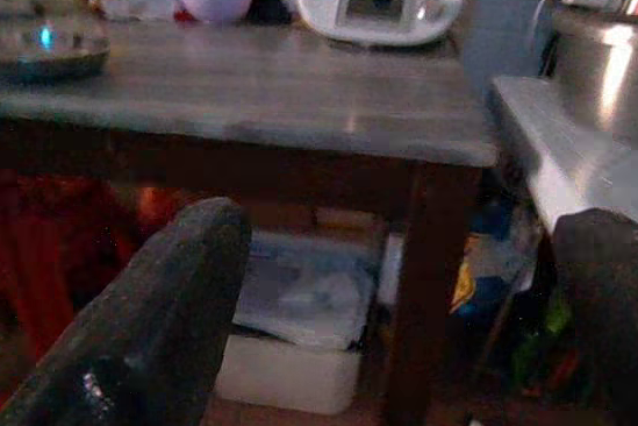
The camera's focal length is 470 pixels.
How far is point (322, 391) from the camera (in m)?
0.955
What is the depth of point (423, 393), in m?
0.618
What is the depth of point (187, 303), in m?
0.068
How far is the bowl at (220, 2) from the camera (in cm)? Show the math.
Actual size ≈ 12.6 cm
Opposite edges: (183, 2), (251, 2)
Apparent size = 251 − 183 = 68 px
Depth = focal length × actual size / apparent size = 470 × 12.6 / 68 = 87.1 cm
